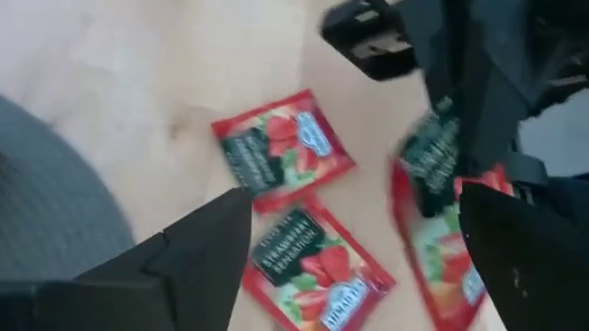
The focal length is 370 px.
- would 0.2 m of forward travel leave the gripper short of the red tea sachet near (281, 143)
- No.
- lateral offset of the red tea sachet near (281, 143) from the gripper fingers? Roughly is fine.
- Left 3 cm.
